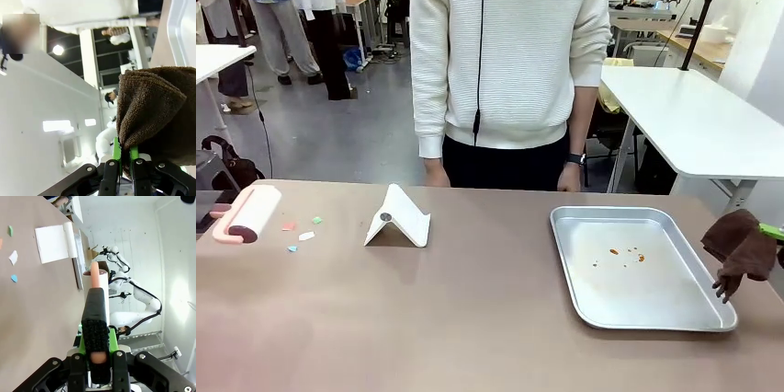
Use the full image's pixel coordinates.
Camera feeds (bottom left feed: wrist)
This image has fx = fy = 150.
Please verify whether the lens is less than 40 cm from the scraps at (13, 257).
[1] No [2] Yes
[2]
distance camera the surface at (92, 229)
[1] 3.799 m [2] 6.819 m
[1]
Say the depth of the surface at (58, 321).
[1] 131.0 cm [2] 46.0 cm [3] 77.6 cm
[2]
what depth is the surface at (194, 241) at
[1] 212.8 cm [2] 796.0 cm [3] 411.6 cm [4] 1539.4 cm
[1]
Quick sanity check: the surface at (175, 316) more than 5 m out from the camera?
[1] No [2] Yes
[1]
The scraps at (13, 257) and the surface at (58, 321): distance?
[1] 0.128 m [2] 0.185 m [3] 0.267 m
[3]
